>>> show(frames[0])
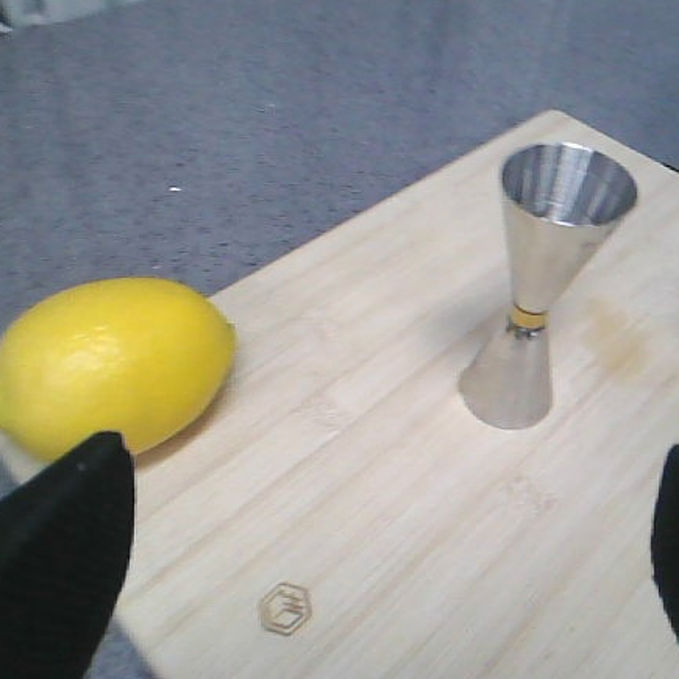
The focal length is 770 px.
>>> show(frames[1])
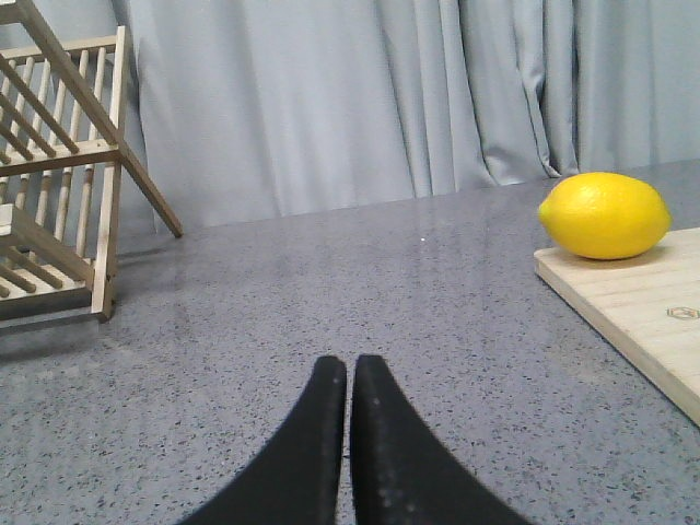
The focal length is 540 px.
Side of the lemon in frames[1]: right.
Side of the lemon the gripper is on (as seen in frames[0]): right
